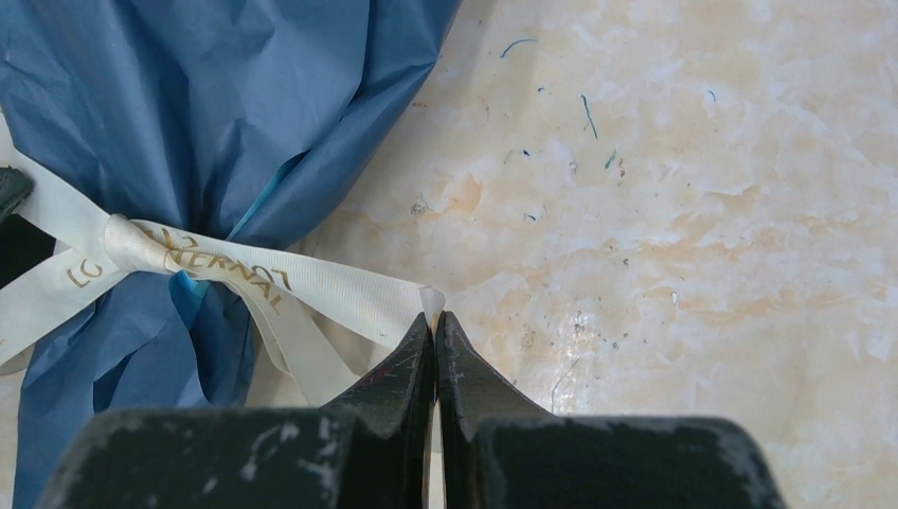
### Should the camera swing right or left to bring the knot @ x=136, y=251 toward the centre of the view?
Left.

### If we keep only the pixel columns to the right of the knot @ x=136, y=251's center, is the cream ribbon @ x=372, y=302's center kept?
Yes.

